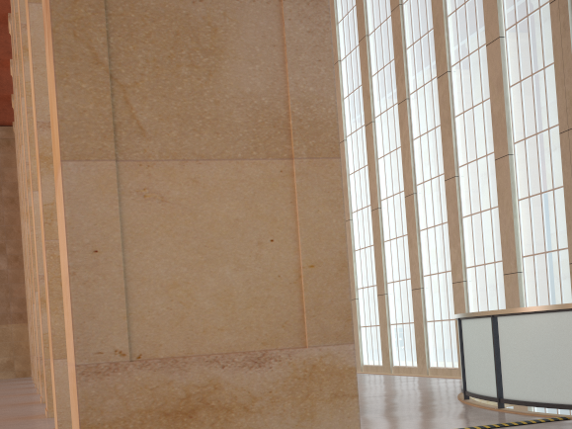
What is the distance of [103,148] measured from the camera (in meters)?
9.13

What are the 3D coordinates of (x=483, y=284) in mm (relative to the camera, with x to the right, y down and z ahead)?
(6342, 2229, 27953)

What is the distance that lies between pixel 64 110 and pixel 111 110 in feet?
1.52

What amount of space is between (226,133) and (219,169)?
40 centimetres

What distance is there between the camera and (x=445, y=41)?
98.5ft

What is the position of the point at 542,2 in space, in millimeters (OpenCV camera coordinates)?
(7055, -5762, 24868)

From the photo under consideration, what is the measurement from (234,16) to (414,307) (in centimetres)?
2401

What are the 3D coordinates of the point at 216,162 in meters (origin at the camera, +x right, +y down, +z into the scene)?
(-0.74, -0.54, 9.49)

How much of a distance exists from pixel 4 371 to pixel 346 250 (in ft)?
178

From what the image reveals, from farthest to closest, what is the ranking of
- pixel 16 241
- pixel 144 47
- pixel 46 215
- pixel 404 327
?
1. pixel 16 241
2. pixel 404 327
3. pixel 46 215
4. pixel 144 47

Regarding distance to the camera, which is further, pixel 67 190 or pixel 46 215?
pixel 46 215

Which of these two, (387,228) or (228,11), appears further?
(387,228)

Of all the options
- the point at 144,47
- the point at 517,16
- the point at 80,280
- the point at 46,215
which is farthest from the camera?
the point at 517,16

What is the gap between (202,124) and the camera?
9.51 m

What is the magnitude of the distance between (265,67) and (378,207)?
26.1 meters

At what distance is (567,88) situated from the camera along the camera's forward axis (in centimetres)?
2351

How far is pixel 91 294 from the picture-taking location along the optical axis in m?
8.86

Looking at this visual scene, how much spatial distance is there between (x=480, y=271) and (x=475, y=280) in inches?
17.8

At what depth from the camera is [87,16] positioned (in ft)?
30.5

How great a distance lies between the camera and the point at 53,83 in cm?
929

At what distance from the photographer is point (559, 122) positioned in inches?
938

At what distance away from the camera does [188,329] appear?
9121 millimetres
